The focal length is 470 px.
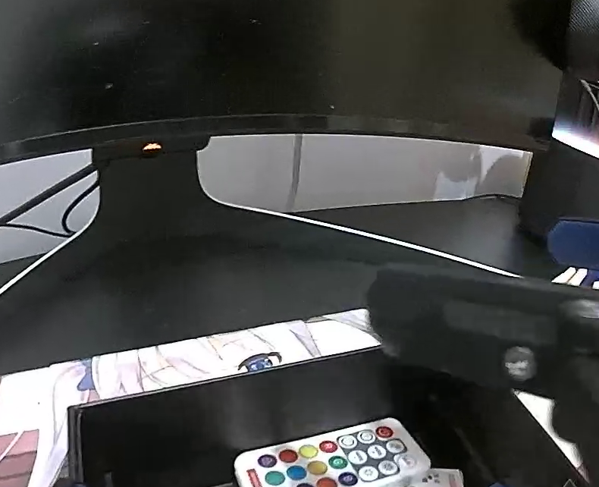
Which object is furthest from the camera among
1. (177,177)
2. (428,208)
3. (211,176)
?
(428,208)

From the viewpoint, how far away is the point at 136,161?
38.4 cm

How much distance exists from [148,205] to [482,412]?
1.074ft

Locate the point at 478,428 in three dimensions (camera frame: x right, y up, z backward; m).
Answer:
(0.084, -0.082, -0.190)

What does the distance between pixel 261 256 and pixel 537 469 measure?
0.970 ft

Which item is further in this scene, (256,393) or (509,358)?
(256,393)

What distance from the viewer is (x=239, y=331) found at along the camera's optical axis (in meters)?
0.312

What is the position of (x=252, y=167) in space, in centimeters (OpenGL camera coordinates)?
(-4.7, 7.9, -47.0)

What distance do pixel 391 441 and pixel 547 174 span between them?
1.261 ft

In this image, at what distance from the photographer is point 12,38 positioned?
0.184m

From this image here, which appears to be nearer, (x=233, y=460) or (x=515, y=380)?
(x=515, y=380)

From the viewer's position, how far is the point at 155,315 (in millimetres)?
325

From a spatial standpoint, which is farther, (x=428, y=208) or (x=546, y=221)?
(x=428, y=208)

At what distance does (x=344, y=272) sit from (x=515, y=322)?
0.329m

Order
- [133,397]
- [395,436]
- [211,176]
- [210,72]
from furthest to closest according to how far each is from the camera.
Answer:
1. [211,176]
2. [210,72]
3. [395,436]
4. [133,397]

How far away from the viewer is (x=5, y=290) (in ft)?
1.026

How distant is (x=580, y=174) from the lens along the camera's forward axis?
0.419 m

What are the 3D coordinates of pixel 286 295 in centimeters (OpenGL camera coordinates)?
(-1.0, -4.0, -35.6)

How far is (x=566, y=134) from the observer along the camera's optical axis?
0.428 meters

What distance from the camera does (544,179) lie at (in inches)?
18.23

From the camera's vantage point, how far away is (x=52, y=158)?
39.3cm

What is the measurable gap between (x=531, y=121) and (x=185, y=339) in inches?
12.18

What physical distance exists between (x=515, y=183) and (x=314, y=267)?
0.426 metres
